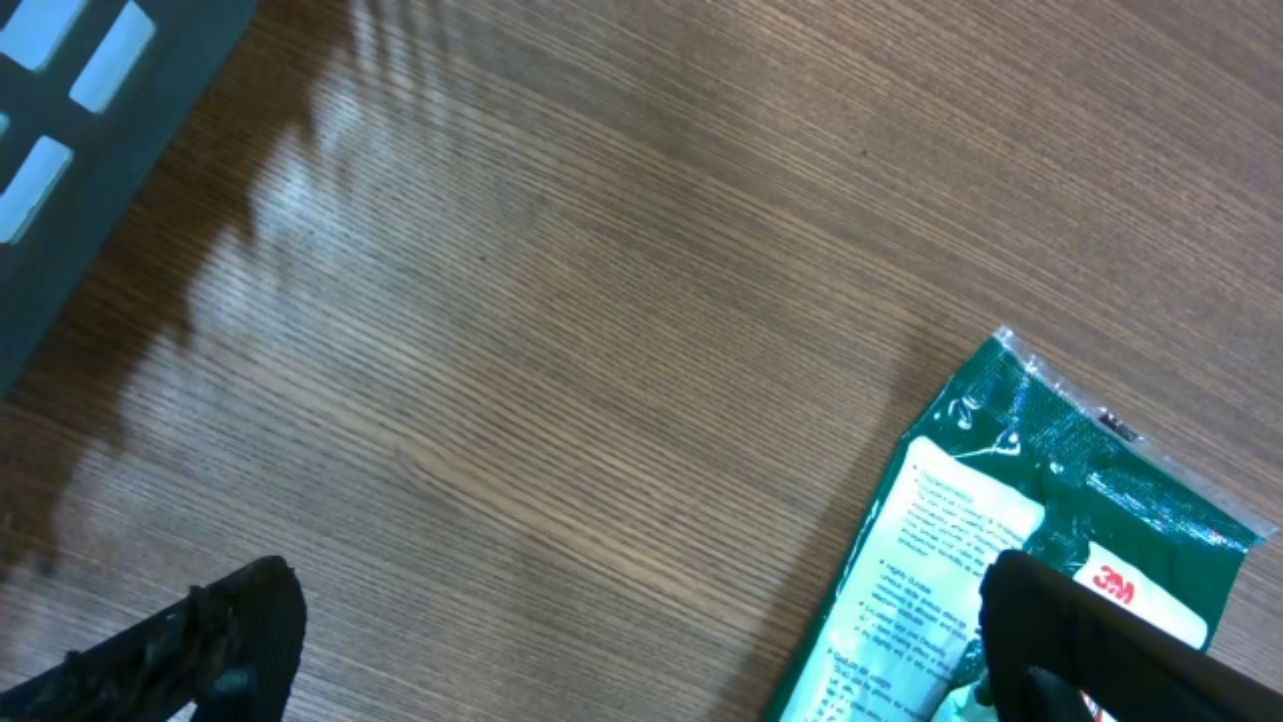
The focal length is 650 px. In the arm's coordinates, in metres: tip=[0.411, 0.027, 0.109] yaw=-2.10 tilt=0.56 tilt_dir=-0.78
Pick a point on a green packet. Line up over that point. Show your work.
Green packet: pixel (1023, 472)
Going straight down, the gripper lands at: (586, 495)
Offset right in the picture ≈ 0.154 m
Offset up in the picture ≈ 0.007 m
Picture right, in the arm's axes = (cos(yaw), sin(yaw)) = (cos(-2.10), sin(-2.10)) = (-0.505, -0.863)
Picture up, in the arm's axes = (-sin(yaw), cos(yaw)) = (0.863, -0.505)
Move = offset right × picture right + offset up × picture up = 0.154 × (-0.505, -0.863) + 0.007 × (0.863, -0.505) = (-0.072, -0.136) m
Target = tip + move = (0.411, 0.027) + (-0.072, -0.136) = (0.339, -0.109) m
Distance to move = √((-0.072)² + (-0.136)²) = 0.154 m
Lined up already (within 0.02 m)? 0.154 ≥ 0.02, so no
